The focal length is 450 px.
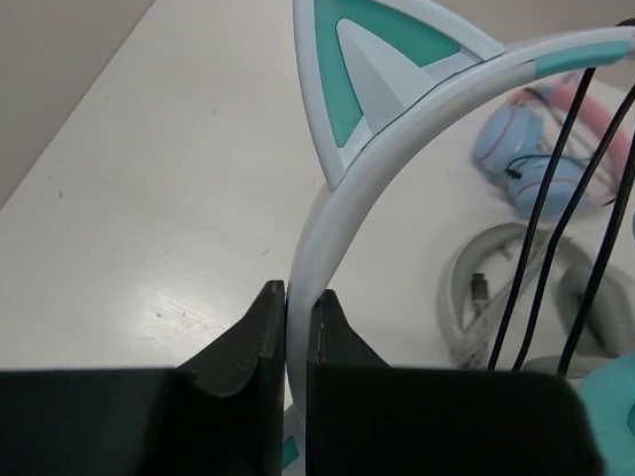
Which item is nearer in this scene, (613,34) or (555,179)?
(613,34)

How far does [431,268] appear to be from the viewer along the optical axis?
515 mm

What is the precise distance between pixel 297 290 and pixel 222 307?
0.373 metres

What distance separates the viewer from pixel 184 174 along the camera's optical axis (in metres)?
0.529

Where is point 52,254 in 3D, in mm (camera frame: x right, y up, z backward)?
(-285, -17, -482)

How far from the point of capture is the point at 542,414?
0.104 feet

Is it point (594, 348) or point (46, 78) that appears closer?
point (594, 348)

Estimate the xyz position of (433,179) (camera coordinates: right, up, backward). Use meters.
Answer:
(0.143, 0.072, -0.557)

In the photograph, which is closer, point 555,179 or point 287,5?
point 555,179

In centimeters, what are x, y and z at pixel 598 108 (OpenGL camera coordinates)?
(37.0, 17.1, -58.7)

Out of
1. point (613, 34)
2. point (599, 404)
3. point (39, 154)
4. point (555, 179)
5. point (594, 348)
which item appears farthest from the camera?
point (39, 154)

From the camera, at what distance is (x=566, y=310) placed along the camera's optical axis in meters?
0.490

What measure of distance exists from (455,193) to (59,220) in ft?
1.505

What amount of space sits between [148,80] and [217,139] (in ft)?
0.401

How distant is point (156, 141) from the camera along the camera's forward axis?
0.540 m

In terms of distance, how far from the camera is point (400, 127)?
0.362 feet

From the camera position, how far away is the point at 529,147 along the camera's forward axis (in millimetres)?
499

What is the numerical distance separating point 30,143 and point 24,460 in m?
0.568

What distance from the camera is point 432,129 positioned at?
0.112 metres

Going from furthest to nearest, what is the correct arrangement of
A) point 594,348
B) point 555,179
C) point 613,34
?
point 555,179, point 594,348, point 613,34

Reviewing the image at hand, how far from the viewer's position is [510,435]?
31 millimetres

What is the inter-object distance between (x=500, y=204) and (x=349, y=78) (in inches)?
19.41
